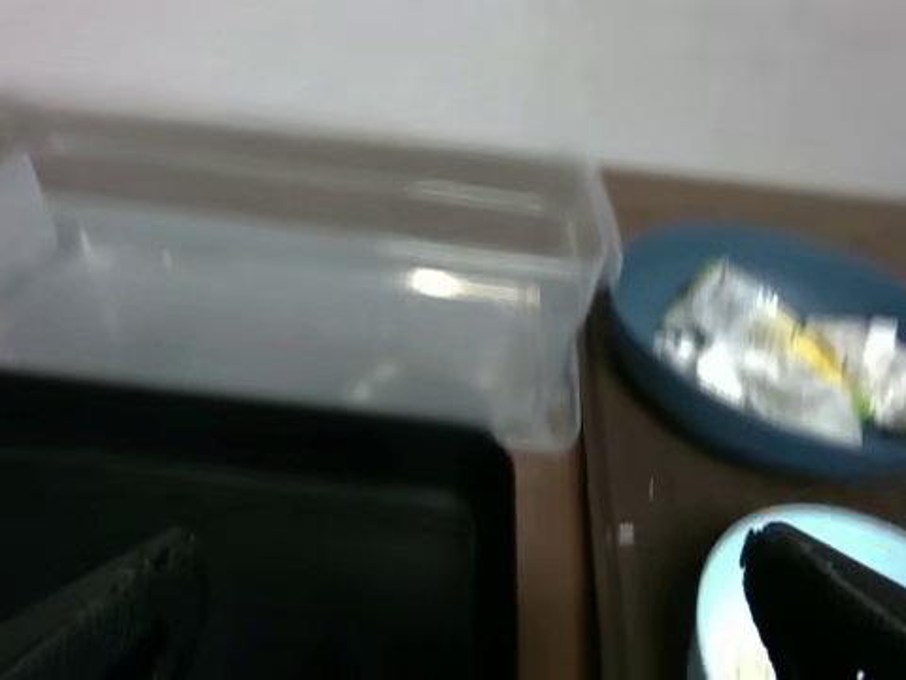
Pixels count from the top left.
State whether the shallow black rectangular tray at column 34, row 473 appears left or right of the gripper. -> left
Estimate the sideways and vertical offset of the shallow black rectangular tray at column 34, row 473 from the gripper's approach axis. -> 18.6 cm left and 9.2 cm down
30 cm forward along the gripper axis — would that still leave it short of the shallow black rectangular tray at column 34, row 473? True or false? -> false
